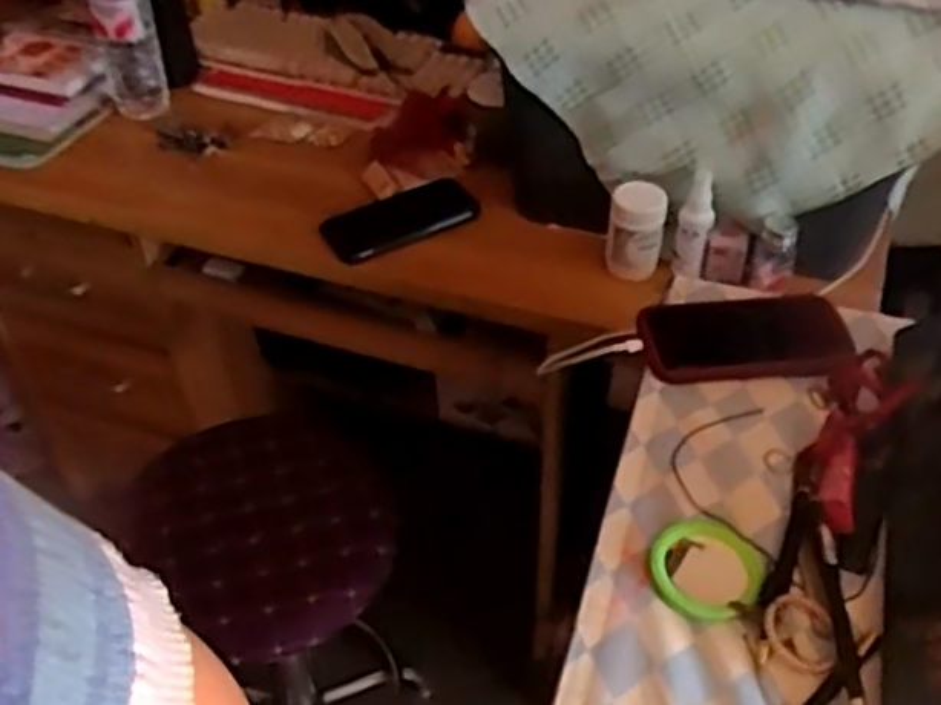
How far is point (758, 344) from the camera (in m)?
0.743
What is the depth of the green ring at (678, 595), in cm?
60.4
